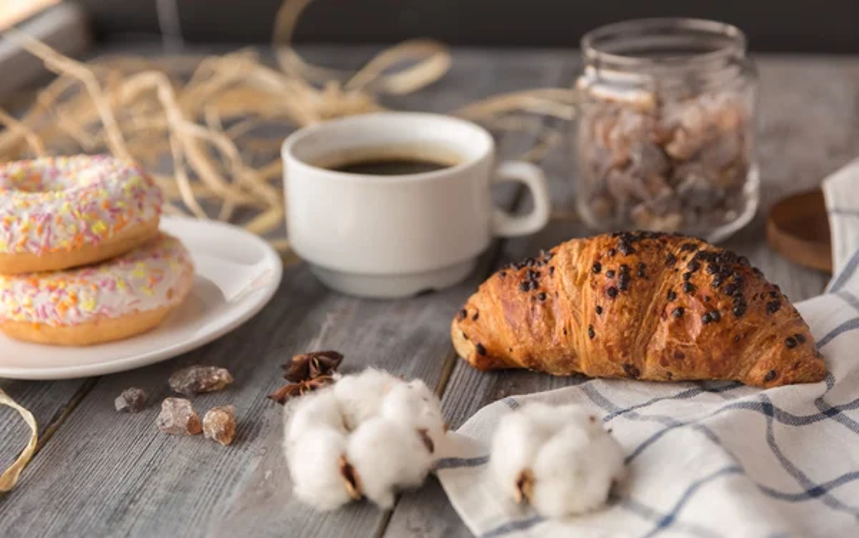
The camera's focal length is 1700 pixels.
In reality, the white coffee cup is 3 inches wide.
In the real world, the longest dimension of the croissant is about 5 inches.
Measured along its longest side, the brown sugar cube @ x=199, y=379 is about 1 inch.
